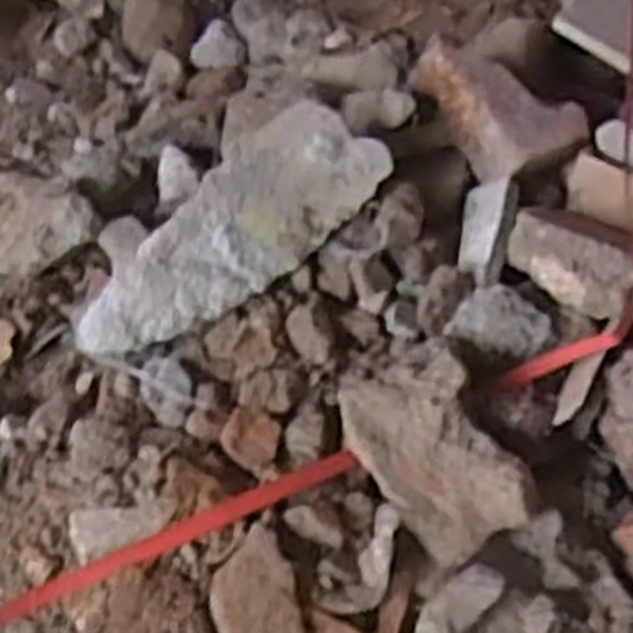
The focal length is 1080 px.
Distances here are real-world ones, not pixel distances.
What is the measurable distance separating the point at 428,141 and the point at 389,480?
246 millimetres

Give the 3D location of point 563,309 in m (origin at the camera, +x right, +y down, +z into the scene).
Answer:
(0.135, -0.005, 0.604)

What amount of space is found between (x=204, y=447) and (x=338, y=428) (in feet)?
0.232

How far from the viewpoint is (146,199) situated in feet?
2.272

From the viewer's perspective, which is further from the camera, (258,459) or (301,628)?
(258,459)

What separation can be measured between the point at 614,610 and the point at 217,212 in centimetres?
28.4

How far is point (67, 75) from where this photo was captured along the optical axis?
763mm

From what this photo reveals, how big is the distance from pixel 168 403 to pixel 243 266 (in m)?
0.089

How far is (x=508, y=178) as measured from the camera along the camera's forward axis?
64.8 centimetres

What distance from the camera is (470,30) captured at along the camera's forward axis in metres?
0.780

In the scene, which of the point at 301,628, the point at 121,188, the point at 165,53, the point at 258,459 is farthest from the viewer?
the point at 165,53

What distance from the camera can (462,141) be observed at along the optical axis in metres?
0.671

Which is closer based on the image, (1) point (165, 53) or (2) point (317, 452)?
(2) point (317, 452)

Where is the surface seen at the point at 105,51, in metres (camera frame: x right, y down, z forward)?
(-0.157, -0.197, 0.777)

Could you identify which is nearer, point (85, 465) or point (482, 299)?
point (85, 465)

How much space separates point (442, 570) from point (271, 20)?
439 mm

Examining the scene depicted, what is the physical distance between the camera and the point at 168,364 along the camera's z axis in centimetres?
57.2

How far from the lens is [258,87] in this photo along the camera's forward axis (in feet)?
2.248

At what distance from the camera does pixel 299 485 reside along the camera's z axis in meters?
0.533

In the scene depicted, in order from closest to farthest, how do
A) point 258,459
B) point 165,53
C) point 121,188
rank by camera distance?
point 258,459 < point 121,188 < point 165,53

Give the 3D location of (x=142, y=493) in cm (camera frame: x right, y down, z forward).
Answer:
(-8.4, 8.5, 52.3)

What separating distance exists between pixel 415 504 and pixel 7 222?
30.4 cm

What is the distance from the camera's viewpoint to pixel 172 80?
2.517 feet
